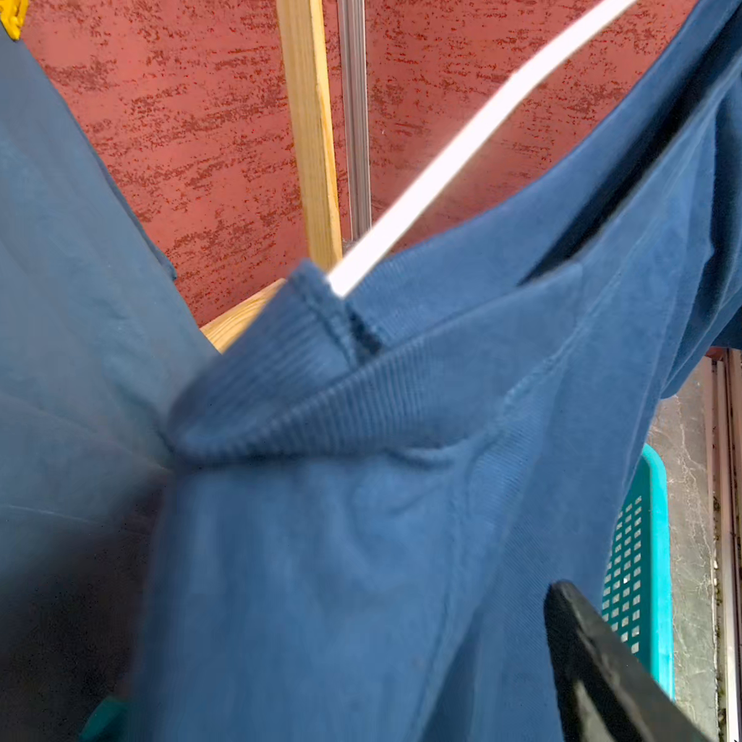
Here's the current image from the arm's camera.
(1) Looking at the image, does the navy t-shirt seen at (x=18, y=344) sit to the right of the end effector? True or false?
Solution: false
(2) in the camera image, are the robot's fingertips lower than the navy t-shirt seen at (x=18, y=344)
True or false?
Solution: true
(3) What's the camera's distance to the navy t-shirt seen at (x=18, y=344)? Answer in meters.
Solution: about 0.202m
